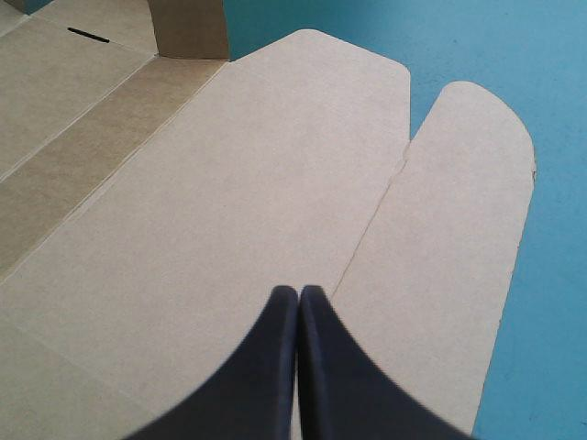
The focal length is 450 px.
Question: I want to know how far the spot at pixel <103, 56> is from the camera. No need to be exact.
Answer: 19 inches

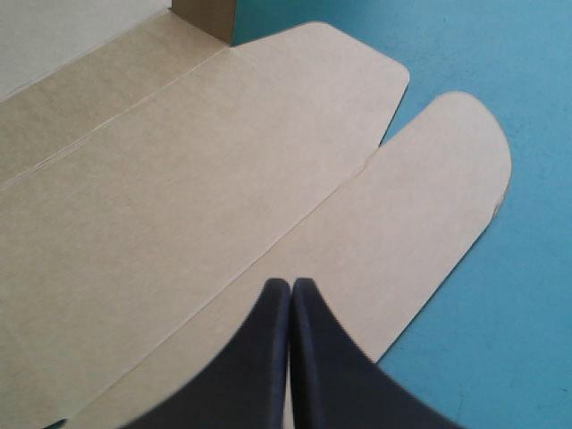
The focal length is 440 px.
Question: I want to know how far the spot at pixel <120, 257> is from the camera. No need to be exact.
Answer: 12 inches

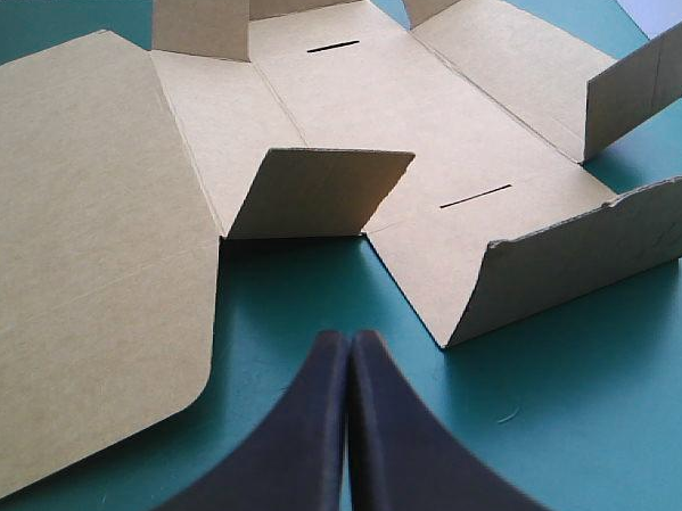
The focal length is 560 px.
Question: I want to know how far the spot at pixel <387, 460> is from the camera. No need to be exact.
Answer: 3 inches

